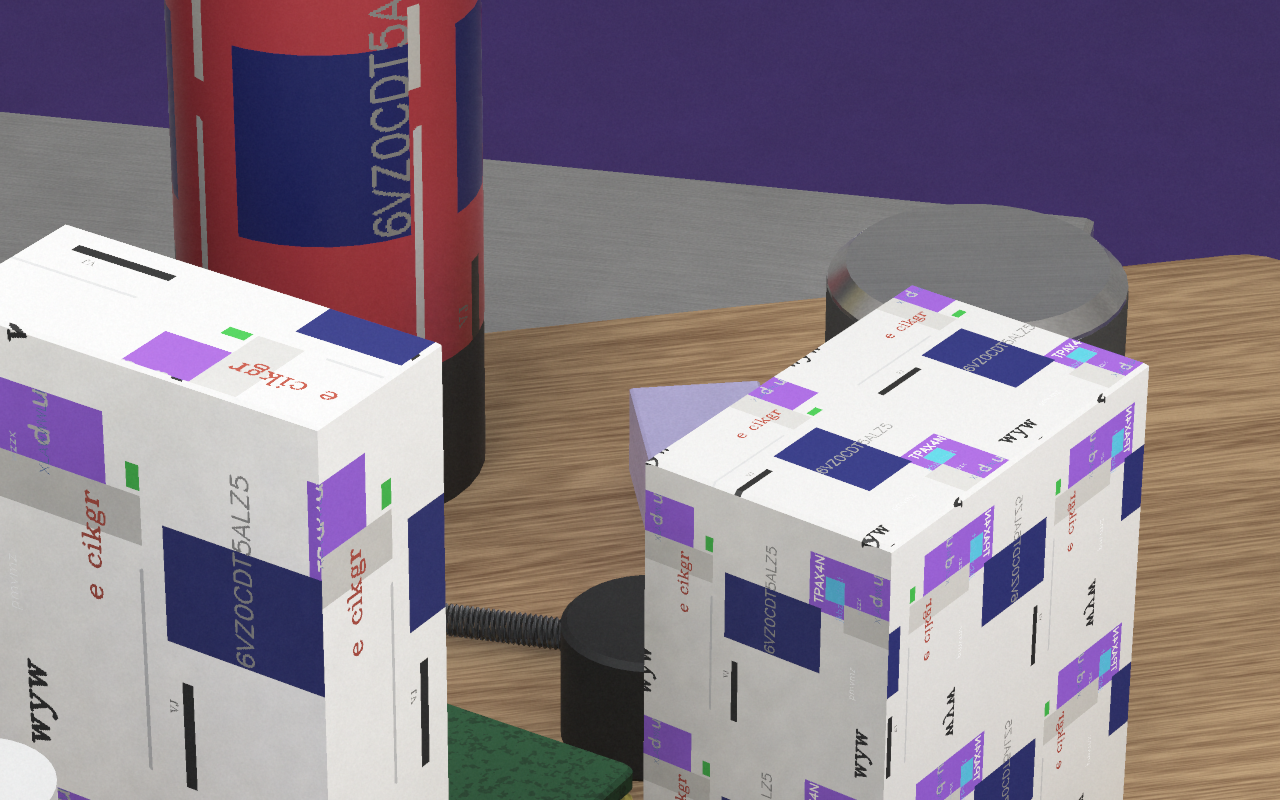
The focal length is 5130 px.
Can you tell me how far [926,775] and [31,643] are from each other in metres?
0.174

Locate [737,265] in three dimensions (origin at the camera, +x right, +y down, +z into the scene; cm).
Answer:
(2.6, -3.6, 138.9)

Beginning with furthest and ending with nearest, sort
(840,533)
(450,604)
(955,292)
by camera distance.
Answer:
(450,604) > (955,292) > (840,533)

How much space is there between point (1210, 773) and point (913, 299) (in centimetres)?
18.4

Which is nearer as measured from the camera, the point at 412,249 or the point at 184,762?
the point at 184,762

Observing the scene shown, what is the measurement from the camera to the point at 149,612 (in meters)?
0.963

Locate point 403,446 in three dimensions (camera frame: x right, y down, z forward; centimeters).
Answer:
(-4.4, 0.9, 94.6)

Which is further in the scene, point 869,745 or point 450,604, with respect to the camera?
point 450,604

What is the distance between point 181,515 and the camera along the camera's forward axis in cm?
94.8

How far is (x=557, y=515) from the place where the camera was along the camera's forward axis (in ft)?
4.164

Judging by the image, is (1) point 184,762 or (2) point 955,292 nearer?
(1) point 184,762

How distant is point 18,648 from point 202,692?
45 mm

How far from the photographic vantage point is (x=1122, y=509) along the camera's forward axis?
102.3 centimetres

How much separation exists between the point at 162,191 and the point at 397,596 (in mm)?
485

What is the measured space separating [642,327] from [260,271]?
0.155m

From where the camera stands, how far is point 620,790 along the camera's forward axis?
111.2cm

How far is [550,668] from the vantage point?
47.49 inches

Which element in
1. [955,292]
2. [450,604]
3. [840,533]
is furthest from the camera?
[450,604]

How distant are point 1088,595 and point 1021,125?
7.173ft

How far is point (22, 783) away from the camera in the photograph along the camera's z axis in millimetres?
859

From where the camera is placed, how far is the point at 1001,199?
10.181 feet

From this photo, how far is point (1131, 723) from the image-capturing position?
1.187 meters

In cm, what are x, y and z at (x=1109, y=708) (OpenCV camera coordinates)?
(9.6, 6.3, 104.5)
